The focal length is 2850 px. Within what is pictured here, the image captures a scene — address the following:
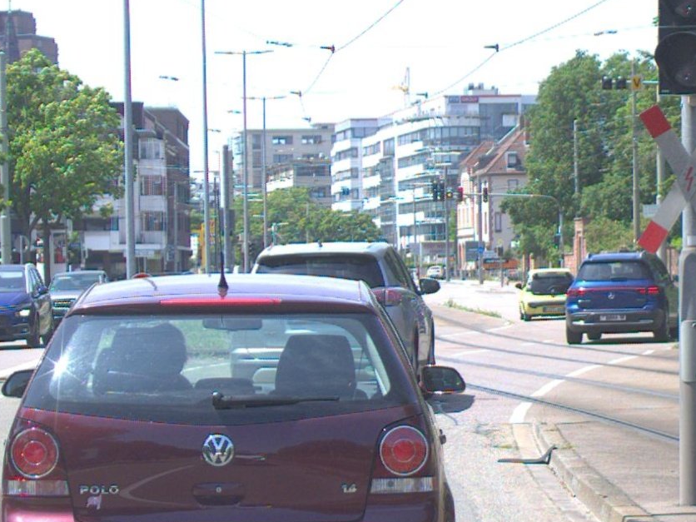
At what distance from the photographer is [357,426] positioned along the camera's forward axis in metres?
9.29

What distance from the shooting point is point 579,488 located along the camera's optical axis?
18884 mm

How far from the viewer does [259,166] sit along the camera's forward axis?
4766 centimetres

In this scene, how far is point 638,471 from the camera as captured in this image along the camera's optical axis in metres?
19.0

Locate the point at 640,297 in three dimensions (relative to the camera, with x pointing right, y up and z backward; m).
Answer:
(5.19, -0.64, -50.61)

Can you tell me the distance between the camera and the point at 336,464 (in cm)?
919

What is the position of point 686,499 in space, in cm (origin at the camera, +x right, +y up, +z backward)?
(197, -138, -1659)

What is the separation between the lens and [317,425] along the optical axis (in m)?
9.28

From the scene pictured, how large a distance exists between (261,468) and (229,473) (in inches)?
4.9

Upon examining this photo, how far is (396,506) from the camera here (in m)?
9.25

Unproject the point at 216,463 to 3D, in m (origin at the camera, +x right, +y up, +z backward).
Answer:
(-0.42, -0.65, -9.17)

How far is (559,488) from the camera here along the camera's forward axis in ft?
62.0

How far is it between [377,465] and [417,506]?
0.62 feet

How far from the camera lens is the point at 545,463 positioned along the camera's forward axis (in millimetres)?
21068

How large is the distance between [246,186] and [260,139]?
6.47m
